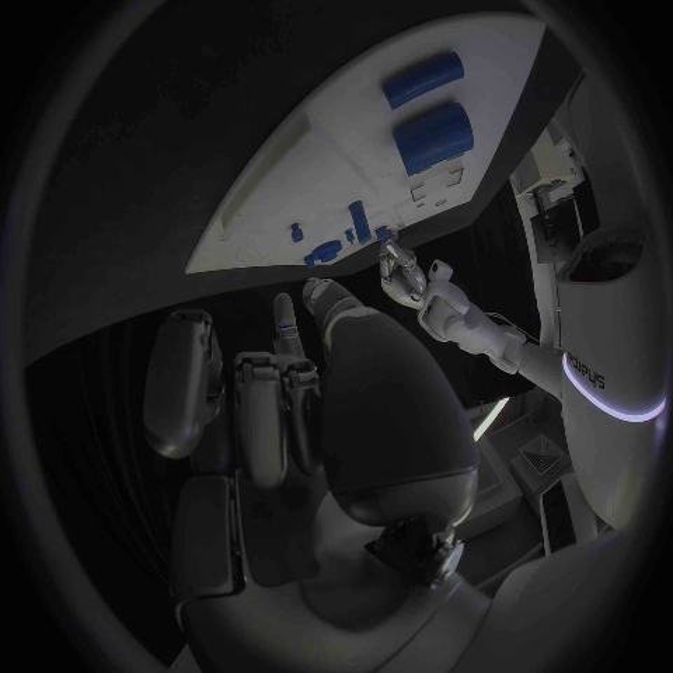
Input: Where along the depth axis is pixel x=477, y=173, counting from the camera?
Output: about 20.1 cm
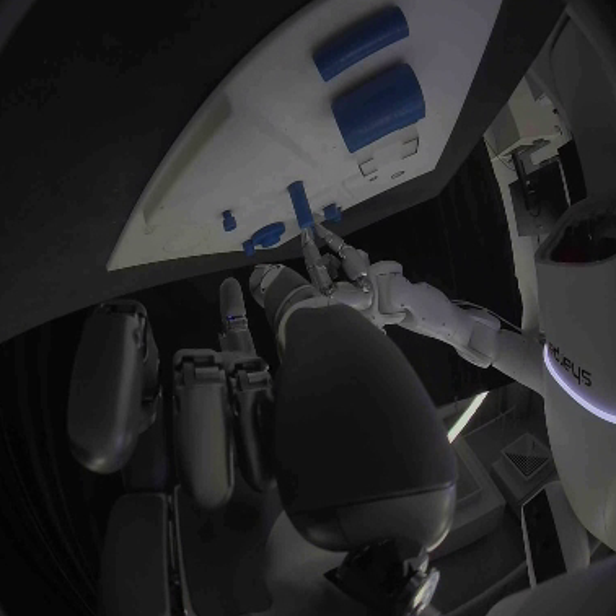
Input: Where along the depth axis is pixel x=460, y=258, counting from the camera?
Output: about 132.4 cm
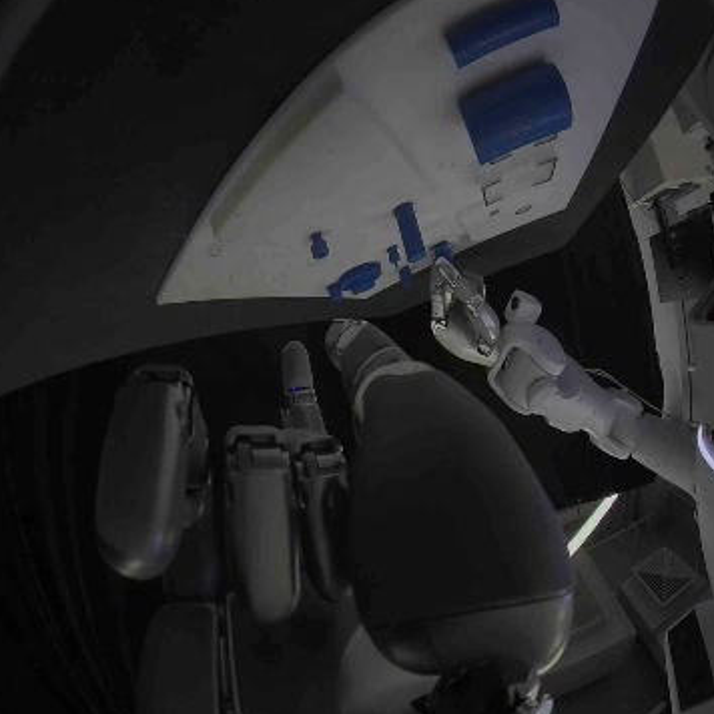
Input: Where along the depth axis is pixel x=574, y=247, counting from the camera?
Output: about 116.2 cm
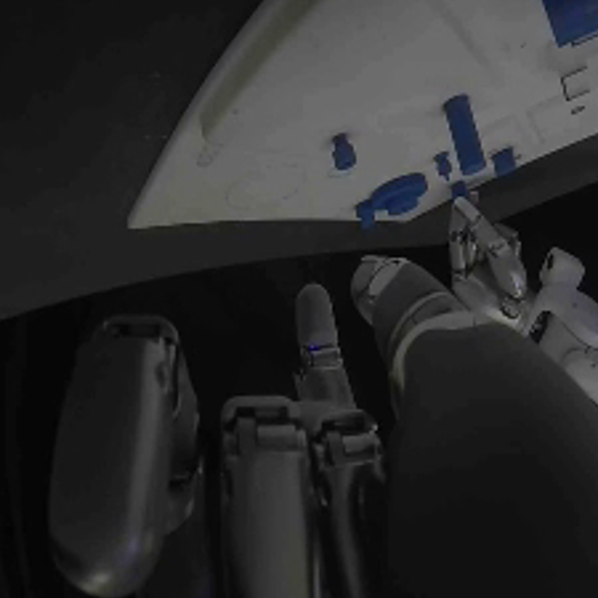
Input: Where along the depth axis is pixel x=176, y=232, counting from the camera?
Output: about 31.8 cm
